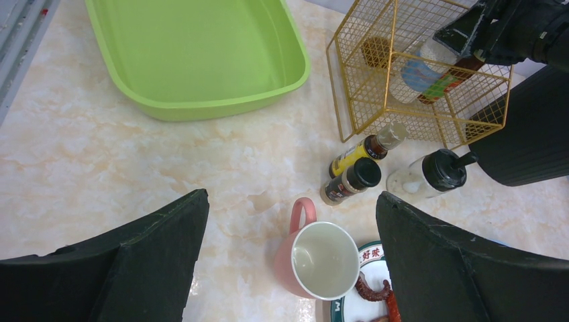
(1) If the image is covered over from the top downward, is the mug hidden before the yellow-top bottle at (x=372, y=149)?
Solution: no
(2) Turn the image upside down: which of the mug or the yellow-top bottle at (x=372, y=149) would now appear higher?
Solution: the mug
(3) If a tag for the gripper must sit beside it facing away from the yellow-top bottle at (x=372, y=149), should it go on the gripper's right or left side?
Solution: left
